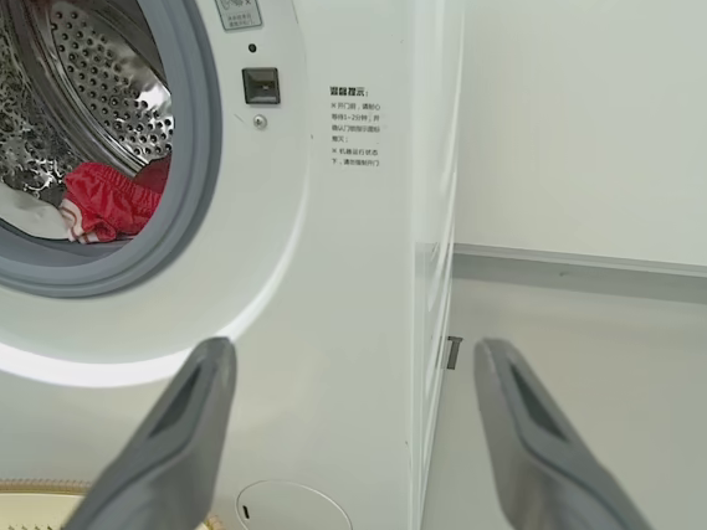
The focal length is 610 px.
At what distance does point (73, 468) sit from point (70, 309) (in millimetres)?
171

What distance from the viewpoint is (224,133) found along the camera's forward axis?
1.265 ft

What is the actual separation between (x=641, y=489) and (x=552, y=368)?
0.219 m

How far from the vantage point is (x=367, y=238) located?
1.247 ft

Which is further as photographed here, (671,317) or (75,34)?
(671,317)

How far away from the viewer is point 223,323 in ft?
1.469

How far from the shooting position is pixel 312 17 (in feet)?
1.081

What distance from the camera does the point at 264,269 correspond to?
0.422 meters

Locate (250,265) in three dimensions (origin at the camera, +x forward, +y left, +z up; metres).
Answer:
(0.422, 0.072, 0.001)

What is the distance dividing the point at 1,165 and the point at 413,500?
543 mm

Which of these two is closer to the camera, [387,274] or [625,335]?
[387,274]

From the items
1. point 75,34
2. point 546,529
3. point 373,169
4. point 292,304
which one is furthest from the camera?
point 75,34

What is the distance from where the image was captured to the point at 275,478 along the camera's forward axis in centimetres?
49.8

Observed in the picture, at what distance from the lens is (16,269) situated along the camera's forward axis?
1.536 feet

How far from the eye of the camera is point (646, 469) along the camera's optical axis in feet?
2.240

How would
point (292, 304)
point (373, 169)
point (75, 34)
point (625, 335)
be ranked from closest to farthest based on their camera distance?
point (373, 169) → point (292, 304) → point (75, 34) → point (625, 335)

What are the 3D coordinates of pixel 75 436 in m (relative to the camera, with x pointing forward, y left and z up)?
(0.517, 0.247, -0.149)

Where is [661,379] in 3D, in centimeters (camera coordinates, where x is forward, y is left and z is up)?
(82.4, -41.1, -15.2)

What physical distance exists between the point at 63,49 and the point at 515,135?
23.55 inches

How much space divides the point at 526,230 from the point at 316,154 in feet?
2.172

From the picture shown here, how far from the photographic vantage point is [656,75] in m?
0.820

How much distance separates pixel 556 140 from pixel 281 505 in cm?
63.2

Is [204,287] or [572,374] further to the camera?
[572,374]
